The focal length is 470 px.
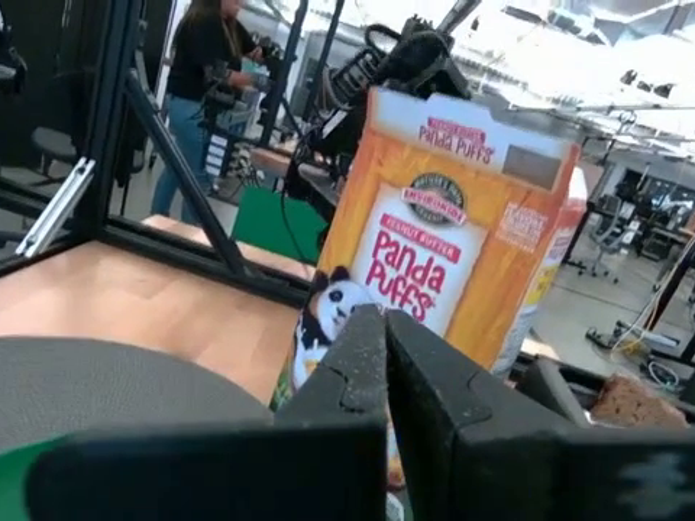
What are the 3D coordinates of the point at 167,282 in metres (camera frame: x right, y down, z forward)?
(-0.233, 0.029, 0.603)

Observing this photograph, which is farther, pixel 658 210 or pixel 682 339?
pixel 658 210

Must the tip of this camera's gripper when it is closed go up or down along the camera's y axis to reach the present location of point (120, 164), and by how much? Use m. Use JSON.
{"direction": "up", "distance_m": 0.151}

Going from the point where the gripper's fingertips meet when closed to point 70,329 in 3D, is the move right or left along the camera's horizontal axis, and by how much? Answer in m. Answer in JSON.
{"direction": "left", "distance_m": 0.277}

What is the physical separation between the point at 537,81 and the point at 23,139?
417.0cm

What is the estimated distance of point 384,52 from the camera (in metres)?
0.49

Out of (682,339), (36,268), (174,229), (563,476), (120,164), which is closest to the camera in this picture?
(563,476)

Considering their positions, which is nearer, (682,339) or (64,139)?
(64,139)

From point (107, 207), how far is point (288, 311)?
29.5 centimetres

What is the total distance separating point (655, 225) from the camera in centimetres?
434.4

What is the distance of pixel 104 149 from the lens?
2.019 ft

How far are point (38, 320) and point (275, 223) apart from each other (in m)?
1.44

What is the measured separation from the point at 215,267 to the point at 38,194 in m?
0.29

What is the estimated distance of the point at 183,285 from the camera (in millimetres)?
609

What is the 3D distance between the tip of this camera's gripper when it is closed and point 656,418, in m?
0.27

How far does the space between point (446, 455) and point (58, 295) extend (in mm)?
538

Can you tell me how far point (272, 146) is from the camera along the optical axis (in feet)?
7.05

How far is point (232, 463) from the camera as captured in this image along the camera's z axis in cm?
3.5

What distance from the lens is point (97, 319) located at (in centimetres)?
47.9

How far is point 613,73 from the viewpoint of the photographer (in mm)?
4253

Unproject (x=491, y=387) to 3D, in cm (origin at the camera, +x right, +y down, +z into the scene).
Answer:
(2.1, 1.9, 7.0)

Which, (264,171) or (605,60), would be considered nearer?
(264,171)

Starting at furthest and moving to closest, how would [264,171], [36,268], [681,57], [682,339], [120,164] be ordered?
[681,57]
[682,339]
[264,171]
[120,164]
[36,268]

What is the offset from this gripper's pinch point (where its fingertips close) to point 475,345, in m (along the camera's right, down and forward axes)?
(0.067, 0.032, 0.170)

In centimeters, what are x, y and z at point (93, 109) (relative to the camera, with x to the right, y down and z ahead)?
(-32.8, -19.5, 59.6)

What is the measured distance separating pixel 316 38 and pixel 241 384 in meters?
3.40

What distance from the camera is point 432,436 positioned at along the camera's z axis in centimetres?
7.2
